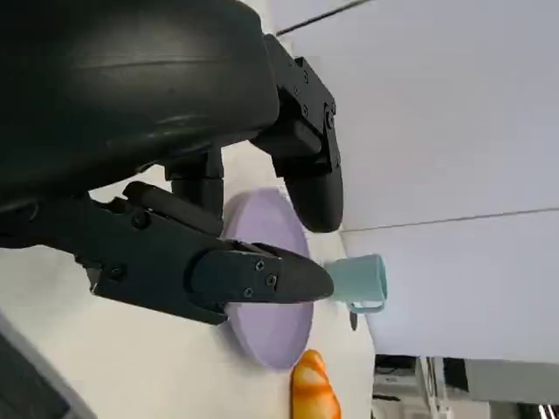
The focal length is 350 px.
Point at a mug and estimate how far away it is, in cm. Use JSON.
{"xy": [359, 279], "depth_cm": 55.4}
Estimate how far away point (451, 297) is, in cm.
70.2
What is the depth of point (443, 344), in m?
0.778
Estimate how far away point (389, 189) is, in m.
0.633
